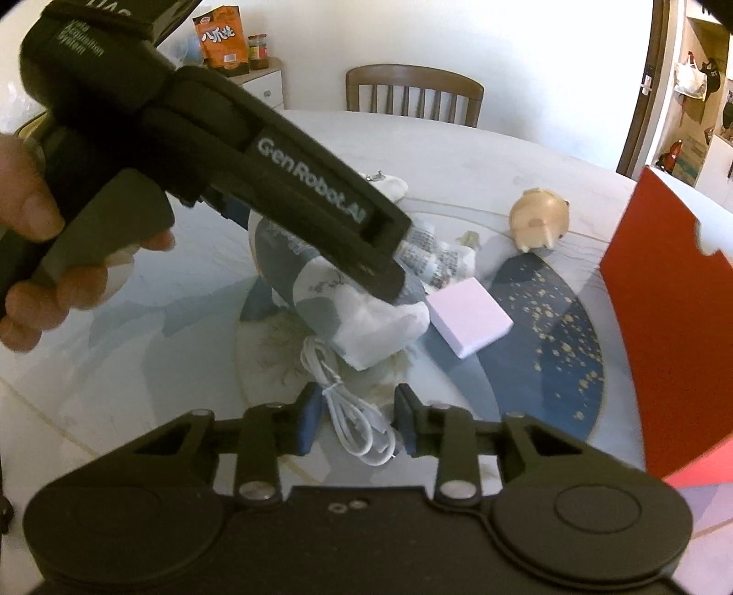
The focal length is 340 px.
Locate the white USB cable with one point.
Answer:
(353, 426)

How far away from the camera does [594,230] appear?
29.8 cm

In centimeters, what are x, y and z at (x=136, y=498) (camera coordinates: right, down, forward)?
(-4.1, 3.4, 4.6)

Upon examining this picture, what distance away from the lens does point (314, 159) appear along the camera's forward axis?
0.078 meters

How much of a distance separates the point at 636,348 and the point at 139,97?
29.0cm

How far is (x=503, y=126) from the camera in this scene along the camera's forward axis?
3.216 feet

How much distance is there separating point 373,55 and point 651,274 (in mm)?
1117

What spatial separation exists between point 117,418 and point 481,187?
38.3 cm

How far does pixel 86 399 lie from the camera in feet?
0.523

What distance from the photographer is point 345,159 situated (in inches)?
14.66

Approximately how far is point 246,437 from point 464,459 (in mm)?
51

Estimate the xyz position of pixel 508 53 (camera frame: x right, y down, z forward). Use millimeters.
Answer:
(479, -841, 780)

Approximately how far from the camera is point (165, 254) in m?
0.253

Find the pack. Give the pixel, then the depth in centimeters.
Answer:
(348, 316), 15.1 centimeters

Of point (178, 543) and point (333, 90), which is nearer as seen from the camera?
point (178, 543)

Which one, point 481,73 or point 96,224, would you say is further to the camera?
point 481,73

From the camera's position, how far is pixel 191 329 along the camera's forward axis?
7.90 inches

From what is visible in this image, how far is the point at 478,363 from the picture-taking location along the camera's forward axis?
0.188m
